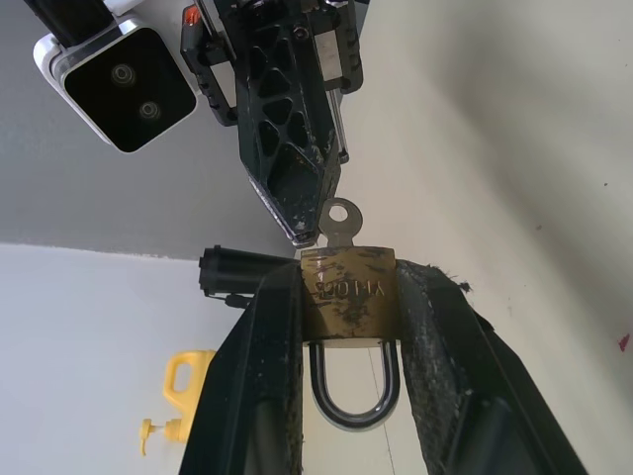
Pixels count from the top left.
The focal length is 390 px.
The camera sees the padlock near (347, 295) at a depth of 8.9 cm.
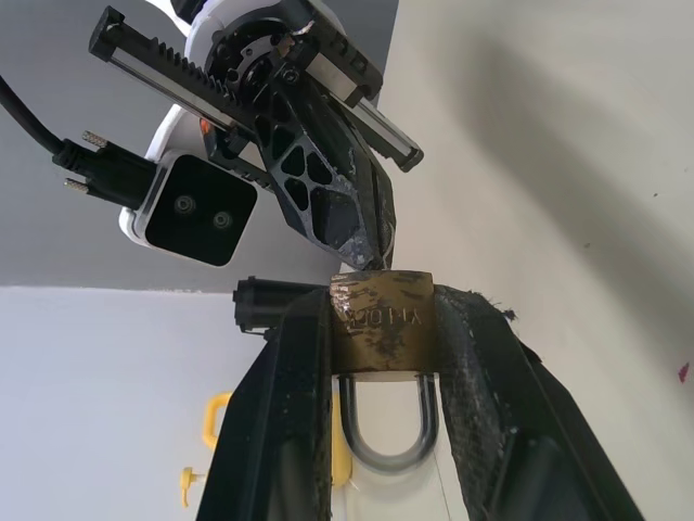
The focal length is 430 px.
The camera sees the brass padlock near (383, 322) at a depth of 9.1 cm.
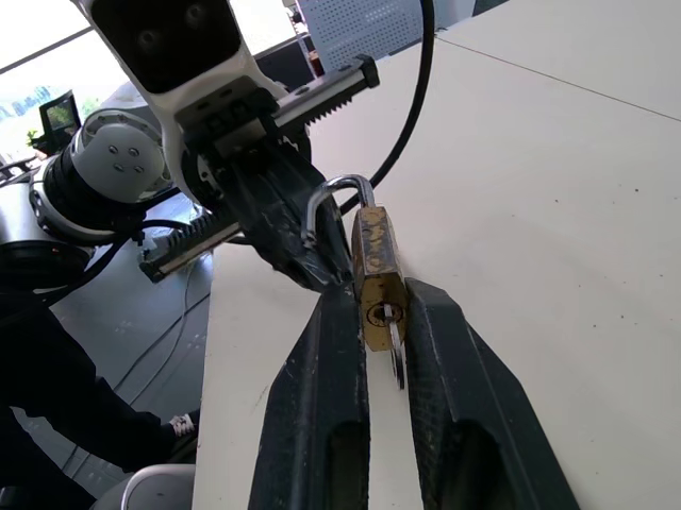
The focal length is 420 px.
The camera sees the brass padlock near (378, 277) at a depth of 8.9 cm.
